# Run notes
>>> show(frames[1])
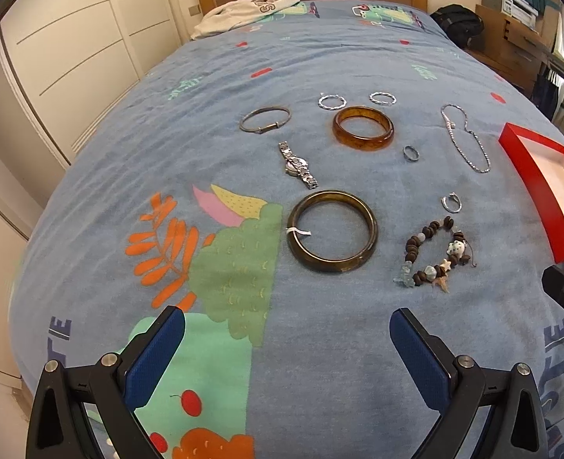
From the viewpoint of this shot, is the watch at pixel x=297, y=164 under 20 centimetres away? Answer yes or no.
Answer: No
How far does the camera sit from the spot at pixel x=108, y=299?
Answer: 19.5 centimetres
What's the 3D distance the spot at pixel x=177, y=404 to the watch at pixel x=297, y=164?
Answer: 24.8 centimetres
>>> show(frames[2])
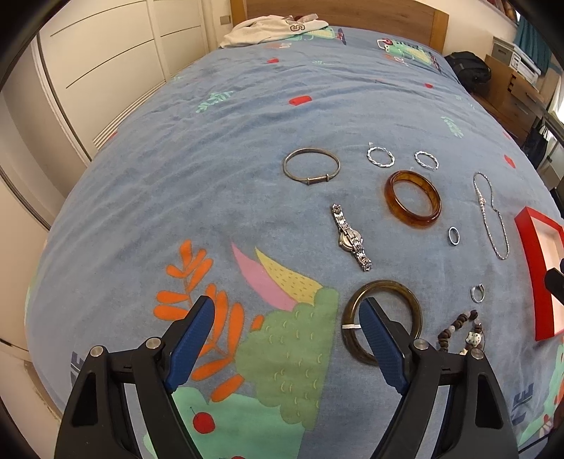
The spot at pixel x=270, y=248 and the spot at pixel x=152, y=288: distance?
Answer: 12.9 centimetres
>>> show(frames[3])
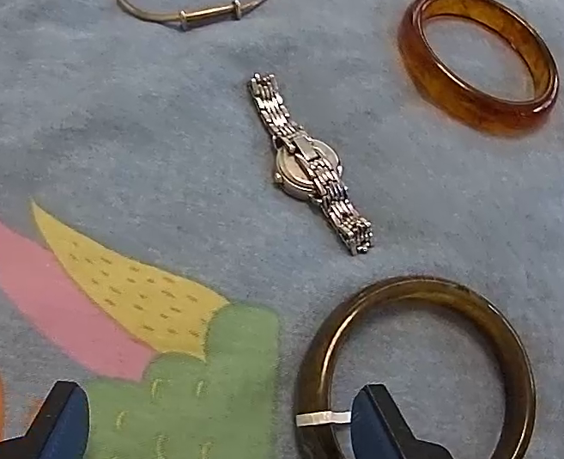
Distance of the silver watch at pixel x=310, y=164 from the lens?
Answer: 17.4 centimetres
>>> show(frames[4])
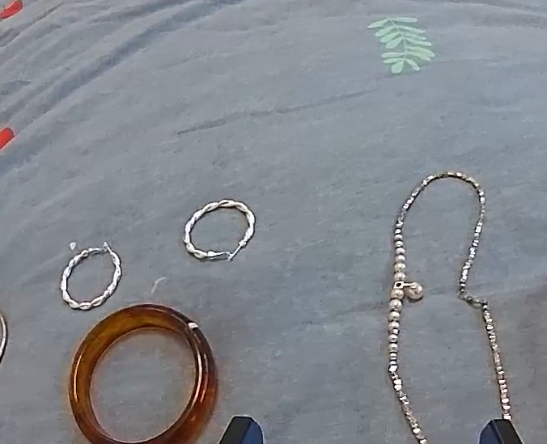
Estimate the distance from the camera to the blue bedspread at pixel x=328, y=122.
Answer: 32.5 centimetres
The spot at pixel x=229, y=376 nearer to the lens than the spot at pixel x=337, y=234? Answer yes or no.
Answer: Yes
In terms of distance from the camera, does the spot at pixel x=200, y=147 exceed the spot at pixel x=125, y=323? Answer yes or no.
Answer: Yes
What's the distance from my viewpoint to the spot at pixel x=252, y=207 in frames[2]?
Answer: 22.3 centimetres
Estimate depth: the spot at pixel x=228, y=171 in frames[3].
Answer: 17.1 centimetres
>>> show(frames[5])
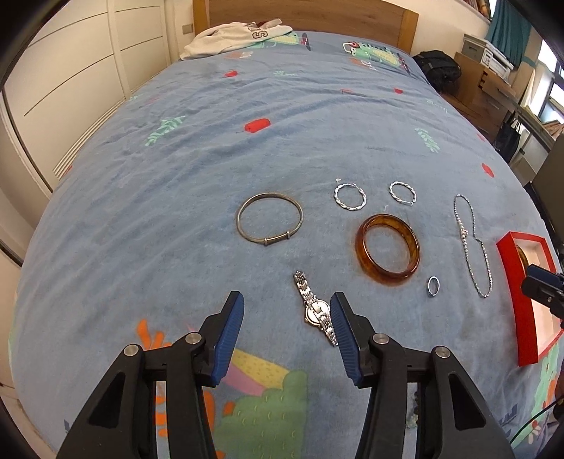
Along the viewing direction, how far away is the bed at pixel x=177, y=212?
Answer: 22.4 centimetres
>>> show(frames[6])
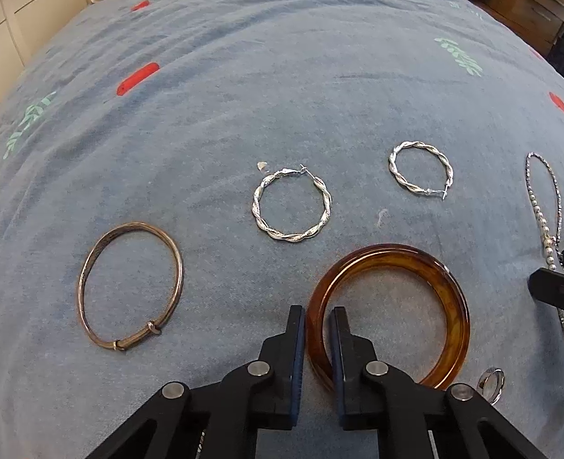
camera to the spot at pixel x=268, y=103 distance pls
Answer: 17.1 centimetres
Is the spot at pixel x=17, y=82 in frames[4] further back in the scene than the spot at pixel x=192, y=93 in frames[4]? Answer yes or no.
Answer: Yes
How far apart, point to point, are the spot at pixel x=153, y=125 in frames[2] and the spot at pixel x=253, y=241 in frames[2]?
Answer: 38.7 centimetres
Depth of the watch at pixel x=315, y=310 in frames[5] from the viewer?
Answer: 18.1 centimetres
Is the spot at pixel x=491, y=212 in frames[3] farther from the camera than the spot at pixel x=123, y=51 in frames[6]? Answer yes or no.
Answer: No
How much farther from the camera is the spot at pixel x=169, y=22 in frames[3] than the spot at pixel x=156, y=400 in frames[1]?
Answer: 6.1 centimetres
